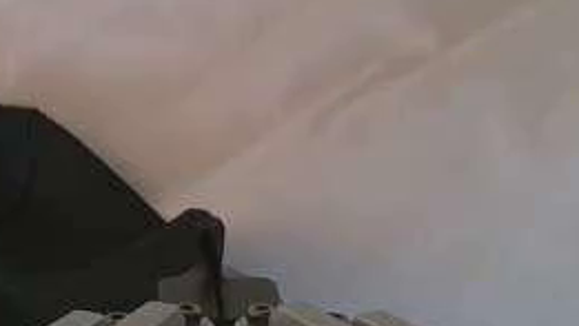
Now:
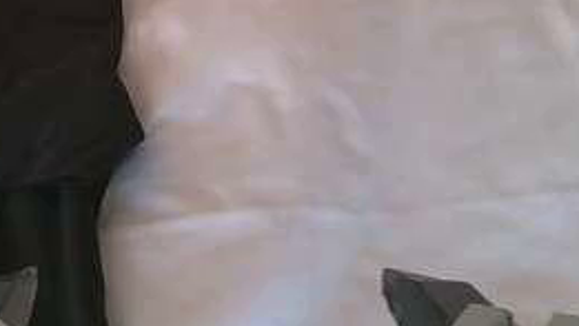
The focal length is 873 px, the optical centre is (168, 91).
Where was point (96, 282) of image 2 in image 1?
out of view
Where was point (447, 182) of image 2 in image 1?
out of view
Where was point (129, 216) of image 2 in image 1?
out of view
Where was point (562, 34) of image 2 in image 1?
out of view
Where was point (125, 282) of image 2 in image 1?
out of view
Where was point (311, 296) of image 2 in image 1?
out of view
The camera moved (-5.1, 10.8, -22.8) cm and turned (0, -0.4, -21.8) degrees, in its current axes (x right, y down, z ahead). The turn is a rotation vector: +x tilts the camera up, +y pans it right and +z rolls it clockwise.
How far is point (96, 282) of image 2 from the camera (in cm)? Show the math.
In image 1: out of view, so can't triangulate
Depth ≈ 38.9 cm
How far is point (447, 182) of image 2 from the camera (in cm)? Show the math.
In image 1: out of view, so can't triangulate
Depth ≈ 39.8 cm
